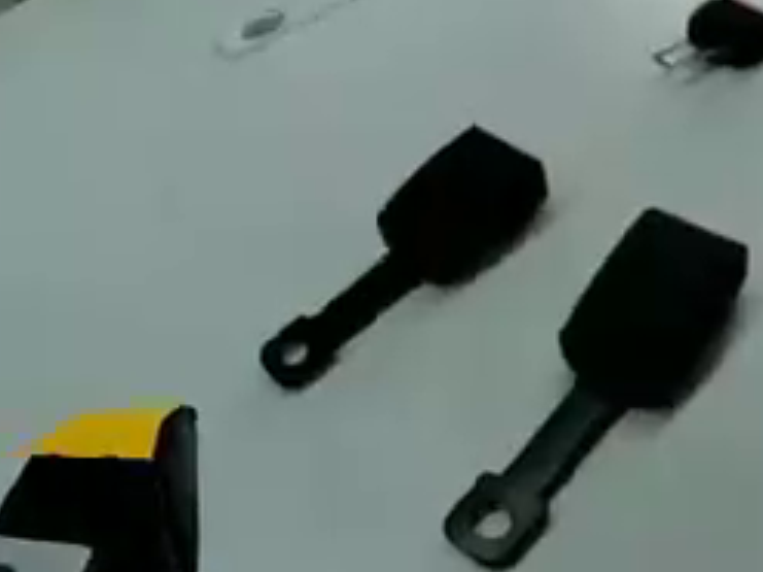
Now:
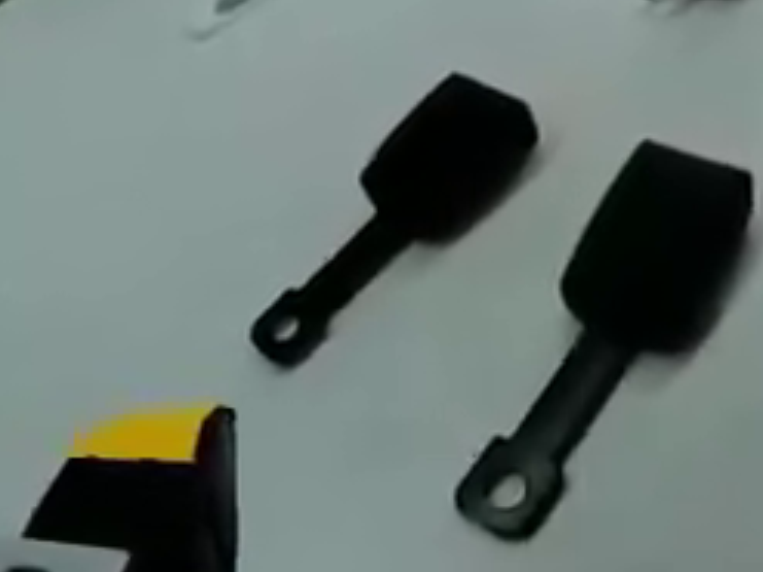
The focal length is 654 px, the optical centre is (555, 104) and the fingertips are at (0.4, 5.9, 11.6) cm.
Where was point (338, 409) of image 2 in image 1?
[336, 434]
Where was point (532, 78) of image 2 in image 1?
[547, 136]
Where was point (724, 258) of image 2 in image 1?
[716, 324]
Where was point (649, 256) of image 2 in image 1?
[644, 318]
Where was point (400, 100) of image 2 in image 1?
[419, 148]
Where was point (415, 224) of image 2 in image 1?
[426, 266]
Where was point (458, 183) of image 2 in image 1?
[470, 232]
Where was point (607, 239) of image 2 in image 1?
[606, 298]
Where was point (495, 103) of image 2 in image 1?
[511, 159]
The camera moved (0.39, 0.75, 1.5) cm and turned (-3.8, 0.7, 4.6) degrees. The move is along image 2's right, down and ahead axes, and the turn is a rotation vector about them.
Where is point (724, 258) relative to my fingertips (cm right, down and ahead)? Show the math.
In image 1: (716, 324)
Lens distortion: too large to triangulate
Depth by eye ≈ 23.3 cm
Right of the camera ≈ 6.3 cm
Down from the camera ≈ 5.7 cm
Offset = (right, down, depth) - fingertips = (6.3, 5.7, 23.3) - (0.4, 5.9, 11.6) = (5.9, -0.2, 11.7) cm
Between the fingers? no
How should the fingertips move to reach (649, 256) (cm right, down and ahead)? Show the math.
In image 1: (644, 318)
Lens distortion: small
Corrected for the turn = (644, 318) rotated by (3.8, -0.7, -4.6) degrees = (649, 263)
Shift in y = 263 - 256 = 7 px, too small to triangulate
Depth by eye ≈ 22.0 cm
Right of the camera = (x - centre x) · depth / focal length = (649 - 555) · 22.0 / 654 = 3.2 cm
Down from the camera = (y - centre y) · depth / focal length = (256 - 104) · 22.0 / 654 = 5.1 cm
Offset = (right, down, depth) - fingertips = (3.2, 5.1, 22.0) - (0.4, 5.9, 11.6) = (2.8, -0.8, 10.4) cm
Between the fingers? no
